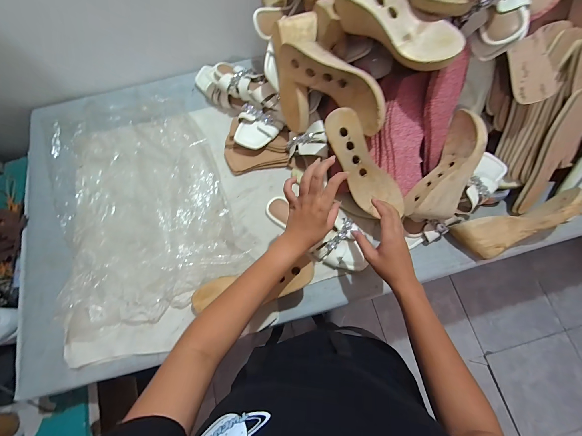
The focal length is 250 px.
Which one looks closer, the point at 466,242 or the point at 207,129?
the point at 466,242

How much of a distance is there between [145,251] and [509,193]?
780 mm

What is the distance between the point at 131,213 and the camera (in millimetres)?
563

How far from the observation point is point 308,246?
0.372m

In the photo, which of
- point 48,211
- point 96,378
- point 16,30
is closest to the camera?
point 96,378

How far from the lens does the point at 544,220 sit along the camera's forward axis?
0.480m

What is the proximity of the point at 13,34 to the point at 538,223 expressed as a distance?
4.357ft

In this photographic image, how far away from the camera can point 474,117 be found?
17.69 inches

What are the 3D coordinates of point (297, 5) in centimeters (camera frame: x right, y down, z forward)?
(1.3, -45.8, 54.7)

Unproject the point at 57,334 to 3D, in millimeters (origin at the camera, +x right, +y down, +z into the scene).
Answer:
(-444, 221, 481)

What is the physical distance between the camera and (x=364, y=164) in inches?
18.91

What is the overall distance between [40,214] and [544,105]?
102.9 cm

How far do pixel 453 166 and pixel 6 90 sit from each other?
1.165 metres

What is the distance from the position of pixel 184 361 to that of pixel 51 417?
594mm

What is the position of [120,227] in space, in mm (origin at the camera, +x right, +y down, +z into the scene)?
(-371, 20, 551)

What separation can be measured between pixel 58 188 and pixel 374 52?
0.735 m

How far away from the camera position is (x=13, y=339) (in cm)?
52.3

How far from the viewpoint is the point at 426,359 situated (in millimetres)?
340

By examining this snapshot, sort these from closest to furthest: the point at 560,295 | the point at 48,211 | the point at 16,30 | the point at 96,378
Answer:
1. the point at 96,378
2. the point at 48,211
3. the point at 16,30
4. the point at 560,295

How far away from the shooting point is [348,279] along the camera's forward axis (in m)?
0.519

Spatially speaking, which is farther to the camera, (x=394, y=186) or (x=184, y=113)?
(x=184, y=113)

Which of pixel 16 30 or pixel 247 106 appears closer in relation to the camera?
pixel 247 106

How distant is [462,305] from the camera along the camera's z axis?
122.6 cm
